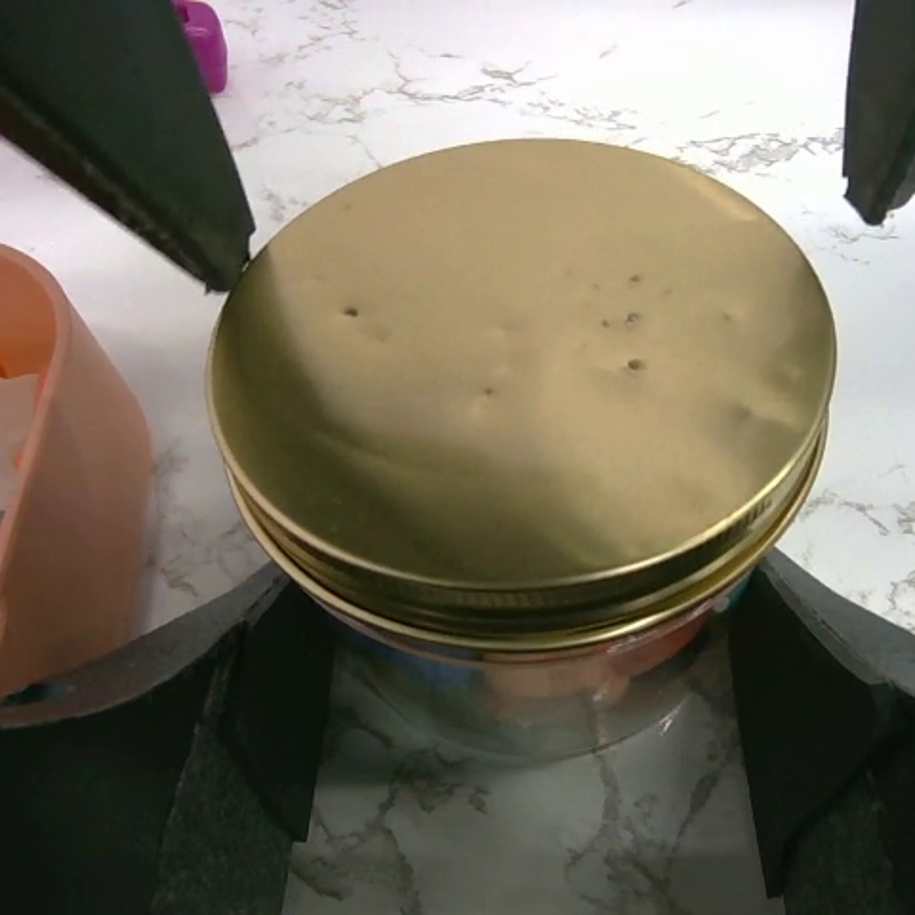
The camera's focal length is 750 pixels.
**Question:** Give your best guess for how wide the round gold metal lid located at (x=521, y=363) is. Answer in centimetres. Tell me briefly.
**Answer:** Maybe 7.7 cm.

